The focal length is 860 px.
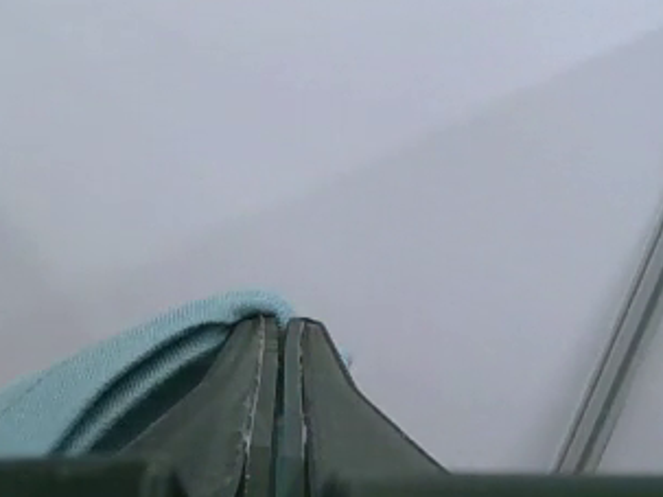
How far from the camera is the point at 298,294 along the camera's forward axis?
35.27 inches

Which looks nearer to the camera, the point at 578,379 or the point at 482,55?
the point at 482,55

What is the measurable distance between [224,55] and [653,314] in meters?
0.51

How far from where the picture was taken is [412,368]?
912 millimetres

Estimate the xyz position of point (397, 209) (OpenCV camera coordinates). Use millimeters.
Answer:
(66, -40, 874)

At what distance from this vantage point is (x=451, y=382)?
914mm

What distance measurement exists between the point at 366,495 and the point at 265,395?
0.07 m

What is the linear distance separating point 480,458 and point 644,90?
41.5 cm

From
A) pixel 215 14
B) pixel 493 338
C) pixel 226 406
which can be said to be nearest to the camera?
pixel 226 406

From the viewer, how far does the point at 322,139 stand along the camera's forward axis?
2.812 ft

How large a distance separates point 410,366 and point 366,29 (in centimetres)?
35.0

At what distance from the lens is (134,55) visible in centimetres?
84.0

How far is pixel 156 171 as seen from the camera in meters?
0.87

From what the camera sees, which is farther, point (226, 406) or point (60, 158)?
point (60, 158)

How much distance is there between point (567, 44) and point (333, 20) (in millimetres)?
226

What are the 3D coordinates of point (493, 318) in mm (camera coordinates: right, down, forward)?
(167, 72, 898)

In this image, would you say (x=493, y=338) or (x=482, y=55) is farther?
(x=493, y=338)

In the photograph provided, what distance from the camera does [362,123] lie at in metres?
0.85

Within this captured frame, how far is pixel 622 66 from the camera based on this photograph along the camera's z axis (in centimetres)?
83.0

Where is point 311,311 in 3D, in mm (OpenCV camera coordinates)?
(-21, 66, 900)

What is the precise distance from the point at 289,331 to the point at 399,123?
73.7 cm

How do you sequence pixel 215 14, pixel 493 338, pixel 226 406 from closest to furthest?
pixel 226 406 → pixel 215 14 → pixel 493 338

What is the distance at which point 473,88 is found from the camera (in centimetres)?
84.1
